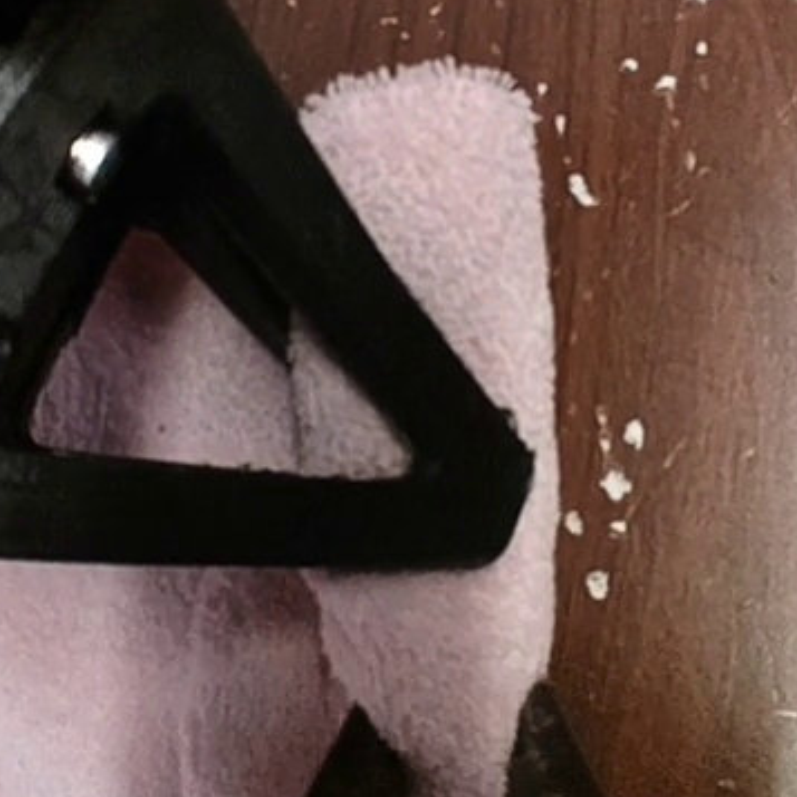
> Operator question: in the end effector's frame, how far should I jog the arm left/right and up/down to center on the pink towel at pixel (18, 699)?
8.5cm to the left and 2.9cm down
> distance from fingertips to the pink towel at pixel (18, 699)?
9.1cm
